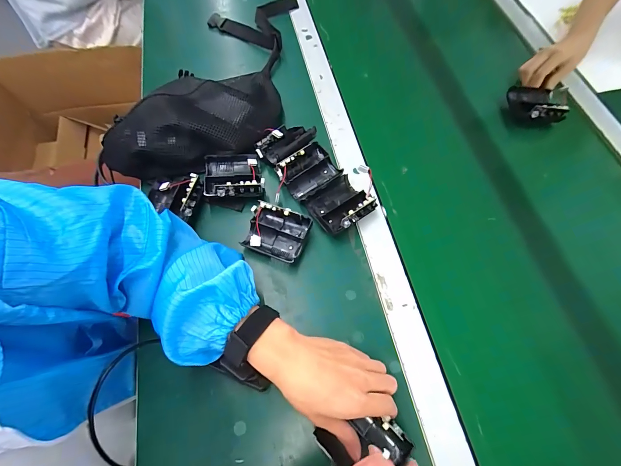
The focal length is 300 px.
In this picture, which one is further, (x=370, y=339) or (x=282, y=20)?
(x=282, y=20)

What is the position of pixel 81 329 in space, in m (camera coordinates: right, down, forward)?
(-0.222, 0.094, 0.292)

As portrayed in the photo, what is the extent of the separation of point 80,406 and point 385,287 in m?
0.33

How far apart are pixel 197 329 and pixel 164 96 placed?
32.2 cm

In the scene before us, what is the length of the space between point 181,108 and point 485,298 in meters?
0.66

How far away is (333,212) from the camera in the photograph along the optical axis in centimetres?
41.2

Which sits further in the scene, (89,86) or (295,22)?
(89,86)

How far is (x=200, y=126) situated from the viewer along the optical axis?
429mm

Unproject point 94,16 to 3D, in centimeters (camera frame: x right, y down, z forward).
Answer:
(-64.8, -64.9, 90.3)

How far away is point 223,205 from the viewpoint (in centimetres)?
43.7

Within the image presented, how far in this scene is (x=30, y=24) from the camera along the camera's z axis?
2.969ft

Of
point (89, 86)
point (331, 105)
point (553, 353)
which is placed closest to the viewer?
point (331, 105)

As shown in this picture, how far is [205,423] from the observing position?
1.065 ft

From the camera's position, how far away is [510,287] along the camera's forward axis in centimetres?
61.9

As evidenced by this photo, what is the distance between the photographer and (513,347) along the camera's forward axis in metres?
0.59

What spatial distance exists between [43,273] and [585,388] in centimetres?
78.9

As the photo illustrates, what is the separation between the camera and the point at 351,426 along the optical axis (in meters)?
0.30

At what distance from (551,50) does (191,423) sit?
0.76m

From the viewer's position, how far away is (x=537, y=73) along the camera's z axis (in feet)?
1.69

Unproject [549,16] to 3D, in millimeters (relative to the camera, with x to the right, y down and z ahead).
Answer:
(605, -547, 761)

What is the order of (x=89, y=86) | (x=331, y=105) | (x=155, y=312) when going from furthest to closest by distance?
1. (x=89, y=86)
2. (x=331, y=105)
3. (x=155, y=312)

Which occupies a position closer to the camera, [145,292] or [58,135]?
[145,292]

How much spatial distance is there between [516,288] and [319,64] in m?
0.59
